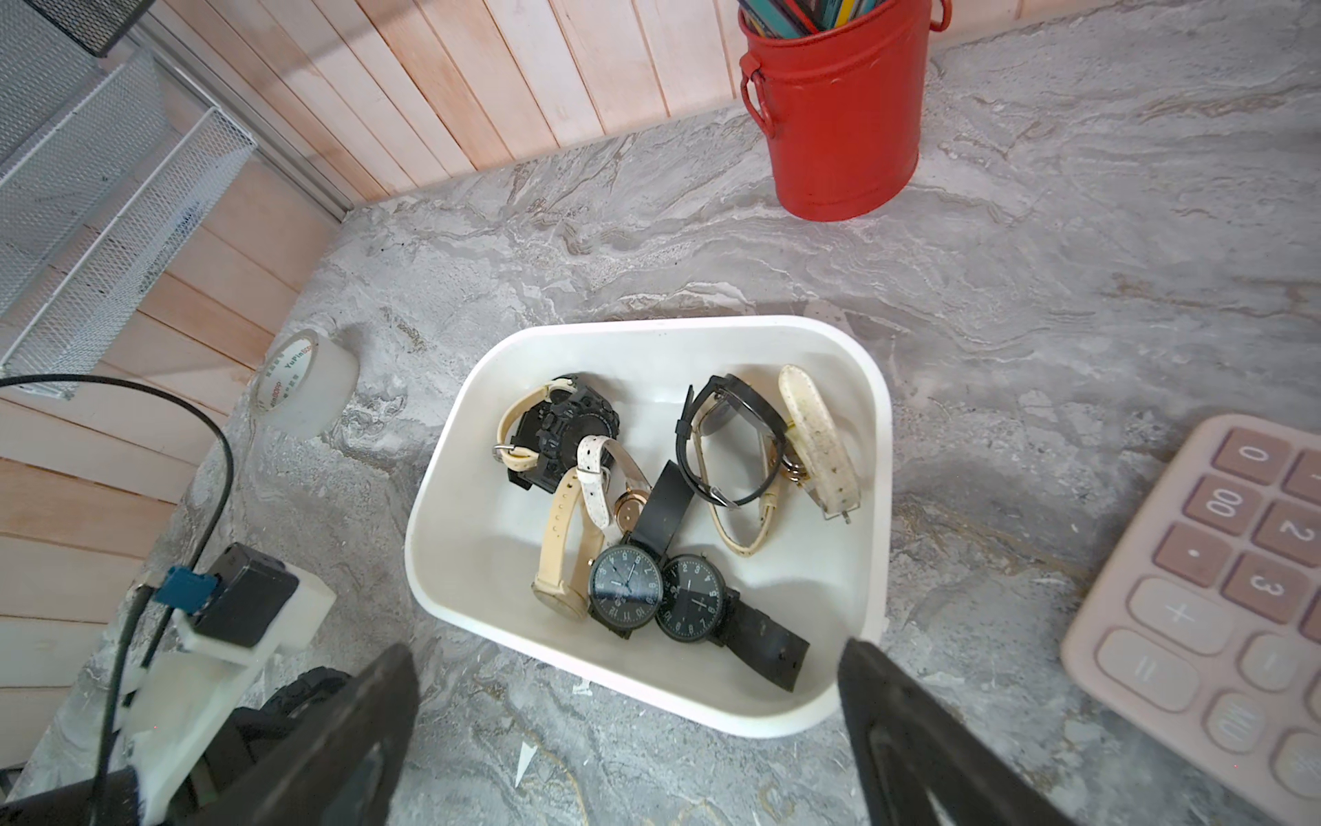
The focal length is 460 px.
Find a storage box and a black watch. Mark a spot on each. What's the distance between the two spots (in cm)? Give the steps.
Storage box: pixel (814, 577), depth ≈ 22.7 cm
Black watch: pixel (704, 609), depth ≈ 23.5 cm
Offset across the image ≈ 5.6 cm
Depth offset = 23.5 − 22.7 = 0.8 cm
Straight-line distance = √(offset across the image² + depth offset²) = √(5.6² + 0.8²) = 5.7 cm
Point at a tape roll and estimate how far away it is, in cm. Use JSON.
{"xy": [309, 374], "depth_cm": 45.4}
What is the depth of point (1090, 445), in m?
0.207
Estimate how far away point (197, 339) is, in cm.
59.4
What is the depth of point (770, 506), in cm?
23.7
